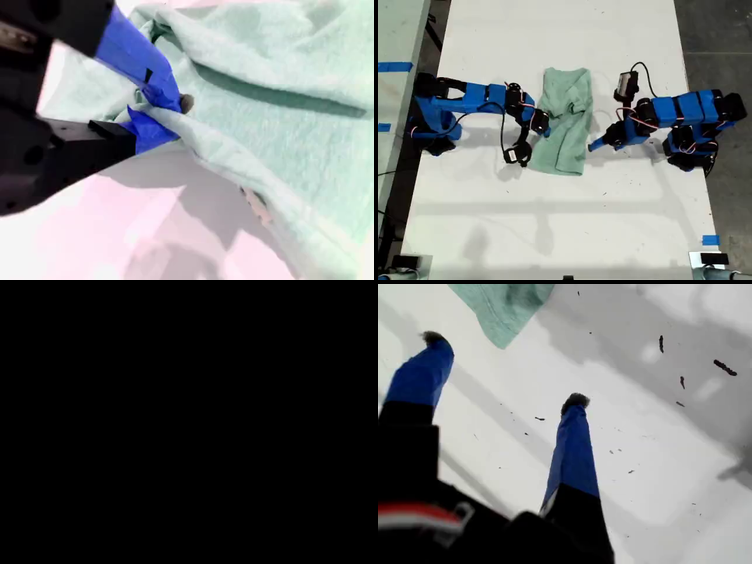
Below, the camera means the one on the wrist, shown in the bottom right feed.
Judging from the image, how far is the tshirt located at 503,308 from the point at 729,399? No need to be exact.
16 centimeters
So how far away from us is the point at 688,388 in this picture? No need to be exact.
18 centimeters
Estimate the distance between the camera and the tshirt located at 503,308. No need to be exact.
21 centimeters
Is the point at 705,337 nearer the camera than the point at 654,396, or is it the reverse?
the point at 705,337
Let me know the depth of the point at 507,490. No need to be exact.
35 centimeters
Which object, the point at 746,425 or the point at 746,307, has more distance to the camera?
the point at 746,425
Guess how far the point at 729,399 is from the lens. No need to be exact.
18 centimeters
